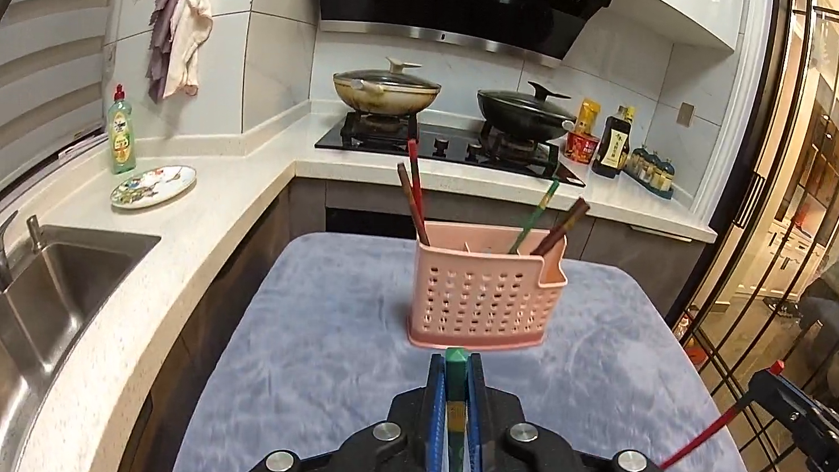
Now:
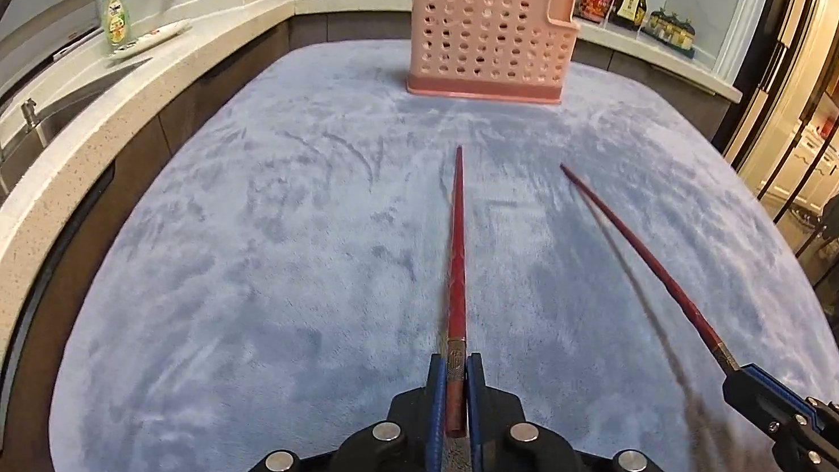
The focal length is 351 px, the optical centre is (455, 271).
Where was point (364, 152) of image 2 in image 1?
hidden
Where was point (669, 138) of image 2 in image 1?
[637, 356]
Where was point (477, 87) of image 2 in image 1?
[471, 341]
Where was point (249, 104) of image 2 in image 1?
[265, 336]
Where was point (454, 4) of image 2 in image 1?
[455, 279]
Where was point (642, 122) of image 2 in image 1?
[614, 343]
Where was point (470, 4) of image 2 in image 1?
[469, 279]
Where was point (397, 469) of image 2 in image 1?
on the gripper
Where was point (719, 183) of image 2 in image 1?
[675, 399]
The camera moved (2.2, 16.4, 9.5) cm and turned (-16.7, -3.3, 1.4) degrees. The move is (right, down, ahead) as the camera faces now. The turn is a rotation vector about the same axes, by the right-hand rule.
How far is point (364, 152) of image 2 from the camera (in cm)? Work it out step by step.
In image 1: hidden, so can't triangulate
Depth by eye ≈ 26.7 cm
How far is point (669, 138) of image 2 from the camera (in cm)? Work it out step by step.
In image 1: (637, 356)
Lens distortion: too large to triangulate
Depth by eye ≈ 38.3 cm
